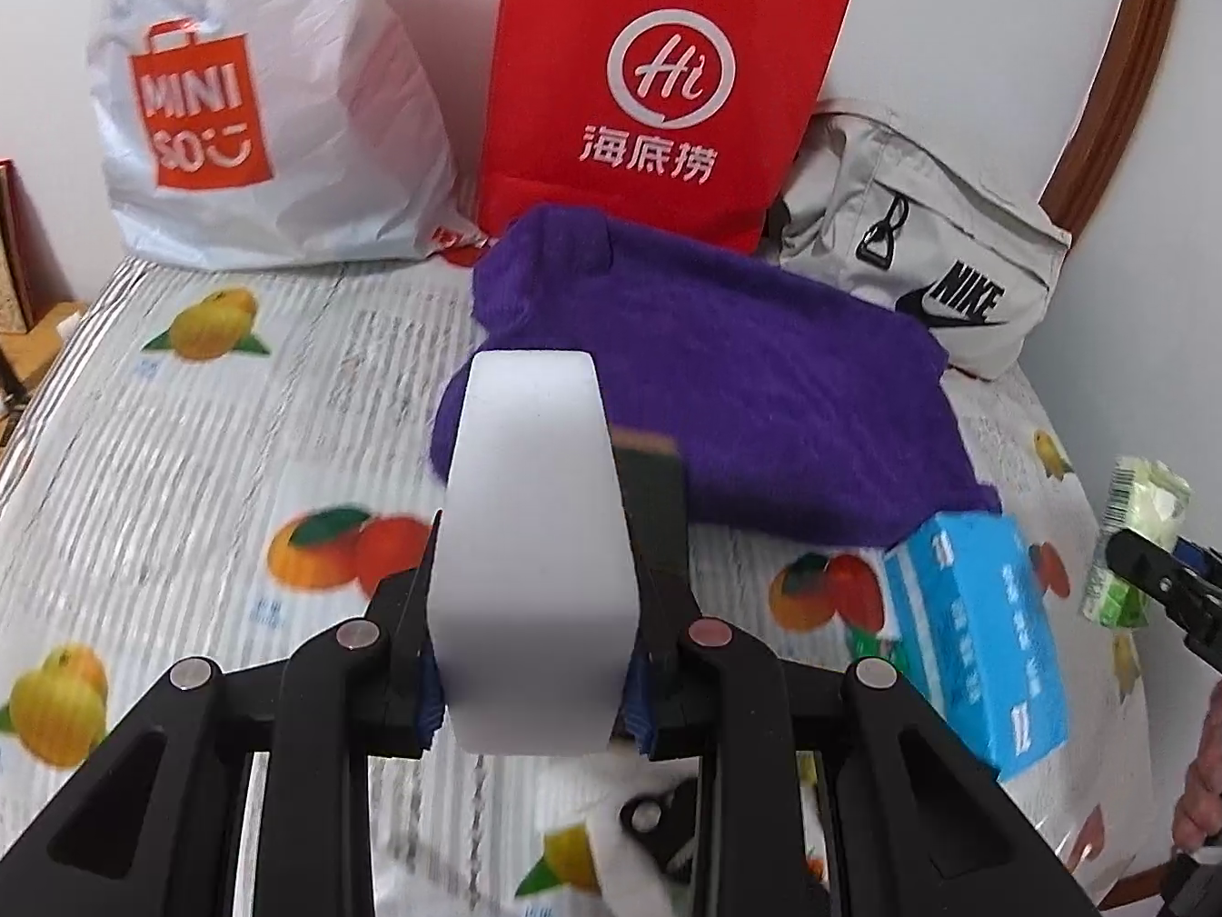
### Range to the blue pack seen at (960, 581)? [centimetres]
About 21.1 centimetres

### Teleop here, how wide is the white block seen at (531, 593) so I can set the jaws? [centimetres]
About 3.0 centimetres

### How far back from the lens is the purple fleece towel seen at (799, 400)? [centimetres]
About 35.0 centimetres

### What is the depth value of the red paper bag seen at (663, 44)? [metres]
About 0.298 metres

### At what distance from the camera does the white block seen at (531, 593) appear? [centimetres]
About 7.5 centimetres

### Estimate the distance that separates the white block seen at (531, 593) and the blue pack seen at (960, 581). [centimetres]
About 26.9 centimetres

